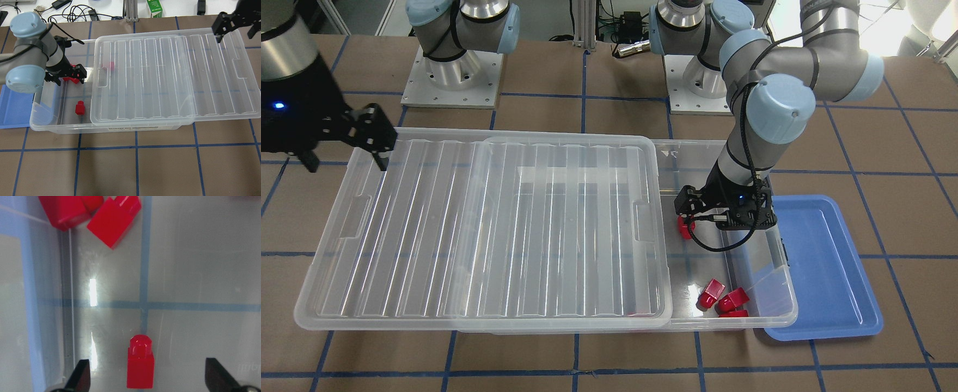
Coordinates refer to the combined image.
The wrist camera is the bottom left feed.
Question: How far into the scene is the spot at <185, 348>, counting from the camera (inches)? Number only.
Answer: 10.8

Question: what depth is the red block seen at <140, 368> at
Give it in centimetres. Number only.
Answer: 24.8

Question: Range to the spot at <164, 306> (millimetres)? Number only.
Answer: 263

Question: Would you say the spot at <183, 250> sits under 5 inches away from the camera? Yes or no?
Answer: no

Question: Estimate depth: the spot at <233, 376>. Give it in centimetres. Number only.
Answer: 28.0

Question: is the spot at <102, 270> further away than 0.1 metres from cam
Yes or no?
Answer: yes

